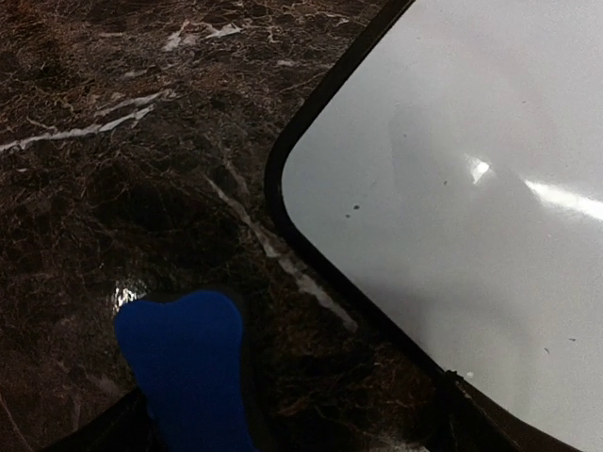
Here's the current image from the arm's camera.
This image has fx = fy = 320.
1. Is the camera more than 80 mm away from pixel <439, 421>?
Yes.
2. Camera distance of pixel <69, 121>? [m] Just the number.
0.125
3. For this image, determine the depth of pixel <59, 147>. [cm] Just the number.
12.0
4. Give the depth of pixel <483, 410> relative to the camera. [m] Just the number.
0.062
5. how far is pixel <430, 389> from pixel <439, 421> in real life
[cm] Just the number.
1.7
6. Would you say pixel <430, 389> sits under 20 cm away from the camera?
Yes.
